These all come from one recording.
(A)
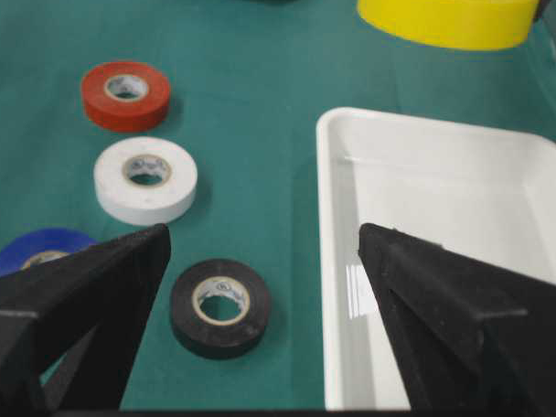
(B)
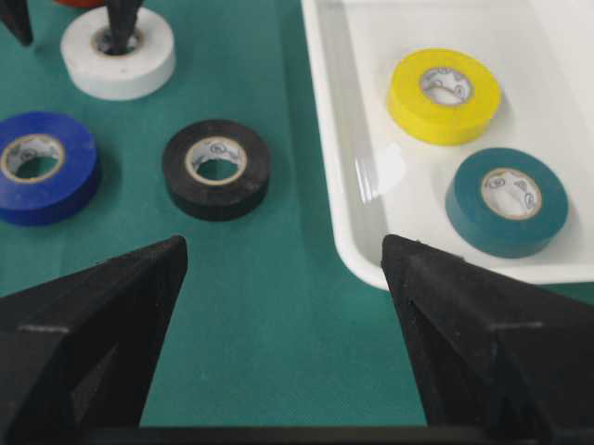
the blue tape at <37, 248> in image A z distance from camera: 380 mm.
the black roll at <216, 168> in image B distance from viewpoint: 384 mm.
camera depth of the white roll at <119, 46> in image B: 409 mm.
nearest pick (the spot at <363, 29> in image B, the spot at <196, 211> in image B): The spot at <196, 211> in image B.
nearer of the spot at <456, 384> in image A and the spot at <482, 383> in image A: The spot at <482, 383> in image A.
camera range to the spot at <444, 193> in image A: 509 mm.
